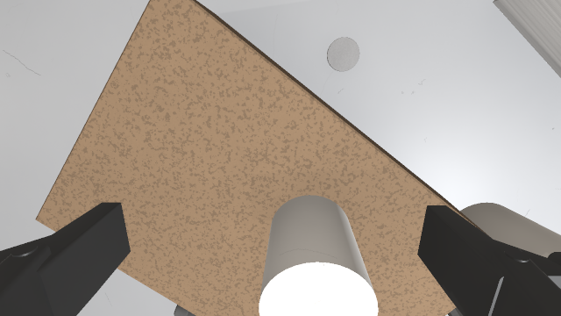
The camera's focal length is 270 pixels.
The Euclidean distance from the coin at pixel (343, 53) to the box at pixel (231, 168) measures 3.7 in.
From the viewpoint of this photo, point (522, 10) is 5.3 in away.
In this image, the depth of point (21, 154) is roughly 7.3 in.
